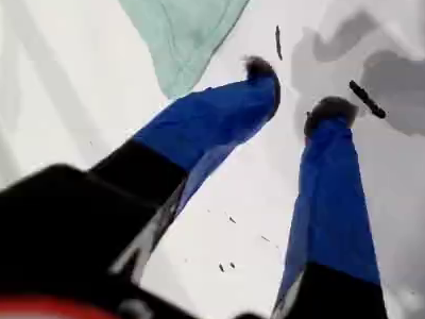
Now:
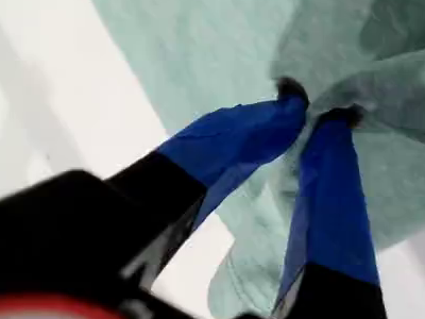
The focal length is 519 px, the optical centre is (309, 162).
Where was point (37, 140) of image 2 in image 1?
[5, 41]
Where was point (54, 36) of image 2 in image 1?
out of view
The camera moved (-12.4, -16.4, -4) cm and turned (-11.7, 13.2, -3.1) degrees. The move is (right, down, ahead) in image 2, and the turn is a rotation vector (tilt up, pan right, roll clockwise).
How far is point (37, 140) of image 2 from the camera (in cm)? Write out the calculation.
Match in image 1: (5, 41)
Lens distortion: too large to triangulate
Estimated depth ≈ 34.6 cm
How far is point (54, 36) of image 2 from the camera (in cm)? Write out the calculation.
Match in image 1: out of view, so can't triangulate
Estimated depth ≈ 29.7 cm
